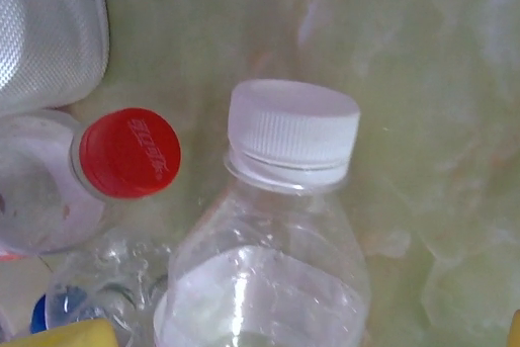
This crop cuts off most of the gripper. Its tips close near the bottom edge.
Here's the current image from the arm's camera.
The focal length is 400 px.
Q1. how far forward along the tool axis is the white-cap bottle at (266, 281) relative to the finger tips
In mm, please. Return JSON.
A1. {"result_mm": 11}

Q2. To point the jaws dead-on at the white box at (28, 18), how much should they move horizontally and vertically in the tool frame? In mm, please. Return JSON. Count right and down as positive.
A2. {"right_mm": -100, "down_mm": -66}

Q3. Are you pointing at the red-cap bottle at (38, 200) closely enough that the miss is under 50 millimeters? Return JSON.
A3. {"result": false}

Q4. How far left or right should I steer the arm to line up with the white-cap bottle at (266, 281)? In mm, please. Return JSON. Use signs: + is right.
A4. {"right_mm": -11}

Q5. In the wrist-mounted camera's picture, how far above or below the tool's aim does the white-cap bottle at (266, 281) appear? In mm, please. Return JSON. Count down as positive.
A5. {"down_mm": -6}

